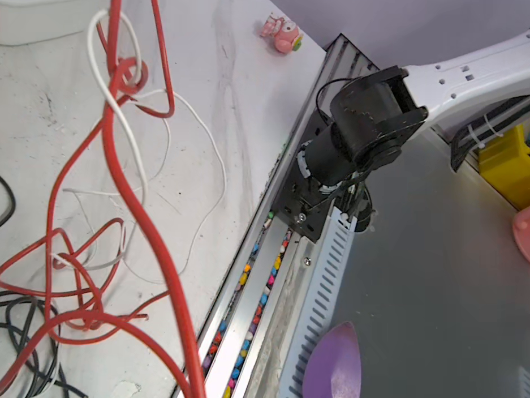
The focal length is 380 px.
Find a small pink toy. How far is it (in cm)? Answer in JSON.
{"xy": [280, 27], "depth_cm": 55.5}
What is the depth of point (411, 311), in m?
0.503
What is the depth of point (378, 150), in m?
0.392
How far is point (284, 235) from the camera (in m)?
0.454
